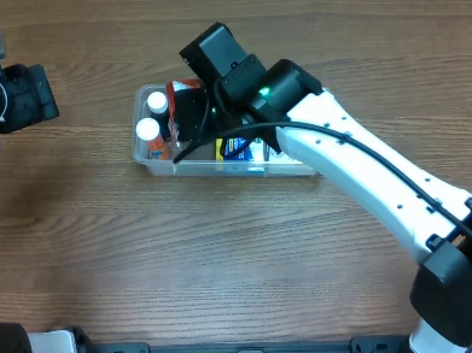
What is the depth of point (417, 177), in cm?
46.7
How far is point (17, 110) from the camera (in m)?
0.626
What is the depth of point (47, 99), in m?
0.647
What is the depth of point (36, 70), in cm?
65.6
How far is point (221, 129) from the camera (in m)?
0.678
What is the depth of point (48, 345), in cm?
61.0
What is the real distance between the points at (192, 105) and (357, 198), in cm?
26.8
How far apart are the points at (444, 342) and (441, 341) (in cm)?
0.7
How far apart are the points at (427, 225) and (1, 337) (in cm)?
34.7
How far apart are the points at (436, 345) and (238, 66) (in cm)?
37.5
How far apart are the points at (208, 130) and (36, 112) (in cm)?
20.8
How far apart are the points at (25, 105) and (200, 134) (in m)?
0.211
